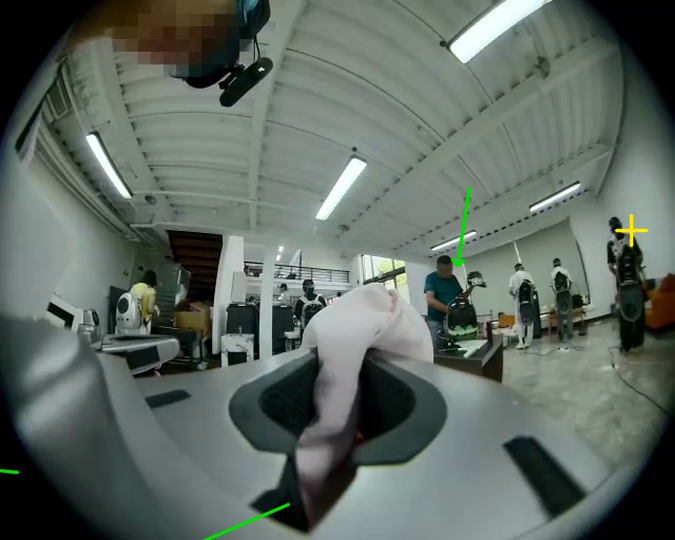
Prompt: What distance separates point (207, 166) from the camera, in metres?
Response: 1.47

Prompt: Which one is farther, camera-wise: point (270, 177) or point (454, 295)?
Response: point (270, 177)

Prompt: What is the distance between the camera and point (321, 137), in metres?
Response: 1.42

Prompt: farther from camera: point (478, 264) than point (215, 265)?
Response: Yes

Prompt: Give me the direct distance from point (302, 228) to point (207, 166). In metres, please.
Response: 2.09

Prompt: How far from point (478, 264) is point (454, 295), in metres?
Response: 3.76

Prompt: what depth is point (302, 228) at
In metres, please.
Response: 3.31

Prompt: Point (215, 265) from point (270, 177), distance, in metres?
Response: 2.67

